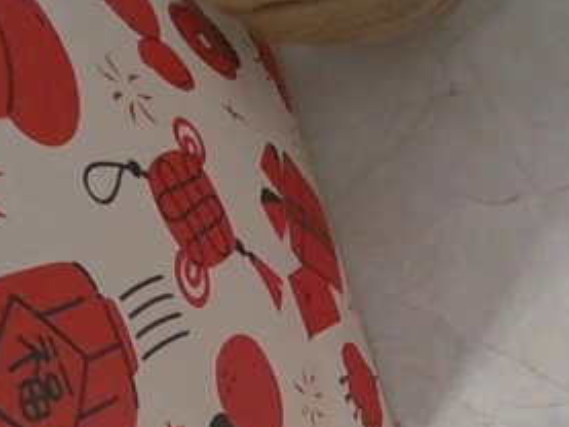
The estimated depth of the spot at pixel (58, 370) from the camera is 18 cm.
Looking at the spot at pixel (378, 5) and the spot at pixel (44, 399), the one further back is the spot at pixel (378, 5).
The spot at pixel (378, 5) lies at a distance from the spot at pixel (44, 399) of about 18 cm.
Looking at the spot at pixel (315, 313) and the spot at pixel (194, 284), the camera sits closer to the spot at pixel (194, 284).
